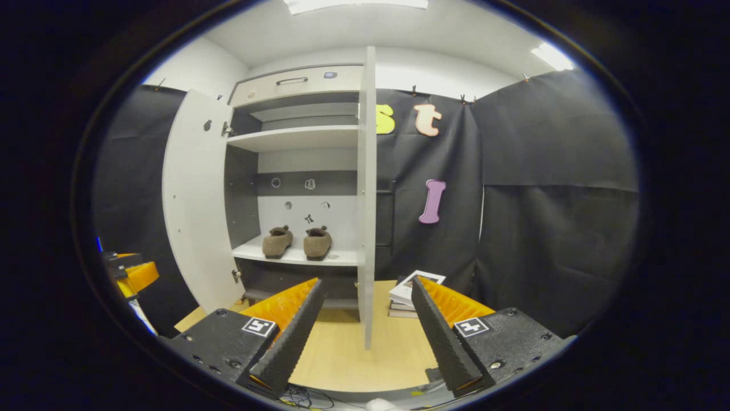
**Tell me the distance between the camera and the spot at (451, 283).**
113.0cm

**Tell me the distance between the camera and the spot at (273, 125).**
70.0cm

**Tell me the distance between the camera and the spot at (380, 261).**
111.9cm

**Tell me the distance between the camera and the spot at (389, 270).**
113.1cm

